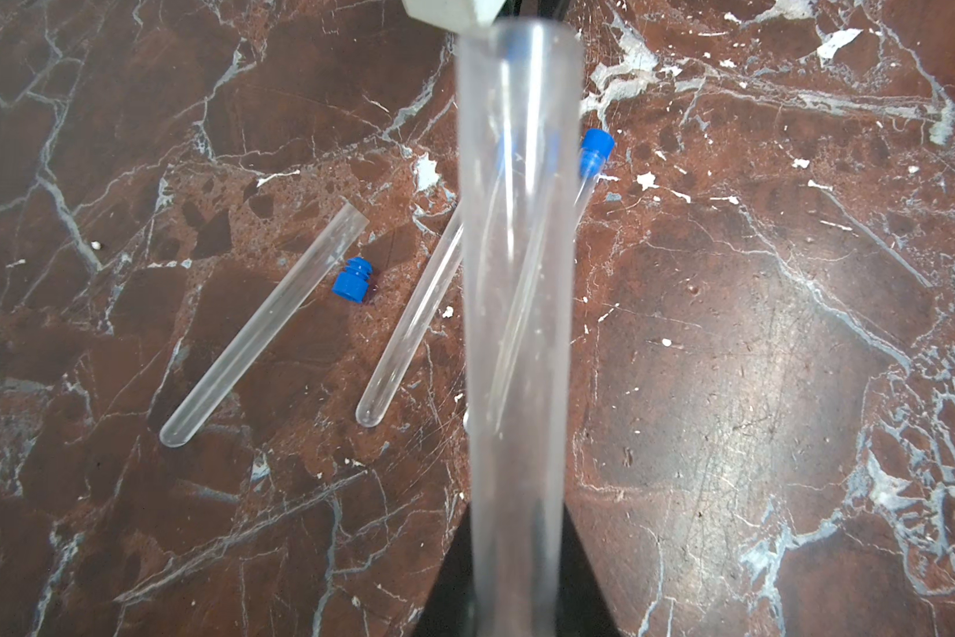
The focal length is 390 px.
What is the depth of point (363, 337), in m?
0.21
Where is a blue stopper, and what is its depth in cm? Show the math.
Position in the image: (350, 287)
Endpoints: (345, 299), (362, 258)
Apparent size = √((362 - 345)² + (299 - 258)²) = 44 px
Real size ≈ 2.2 cm
Distance from the camera = focal length × real size / apparent size = 390 × 2.2 / 44 = 19.5 cm
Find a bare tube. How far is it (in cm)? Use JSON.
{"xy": [443, 263], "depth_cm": 20.7}
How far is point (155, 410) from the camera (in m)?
0.21
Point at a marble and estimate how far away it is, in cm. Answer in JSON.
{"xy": [821, 379], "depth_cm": 18.9}
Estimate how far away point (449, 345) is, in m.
0.21
